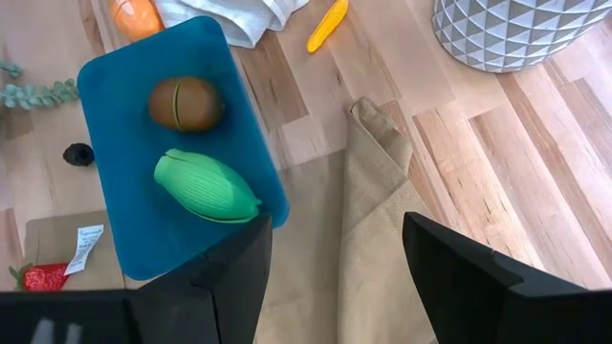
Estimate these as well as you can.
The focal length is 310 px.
If you tore the picture into two strips with a vertical tear separating the brown round toy fruit at 185,104 from the strawberry at 39,277, which strip would the strawberry at 39,277 be on, the right or left strip?
=> left
Which side of the photo is the brown round toy fruit at 185,104 on, left or right?
=> left
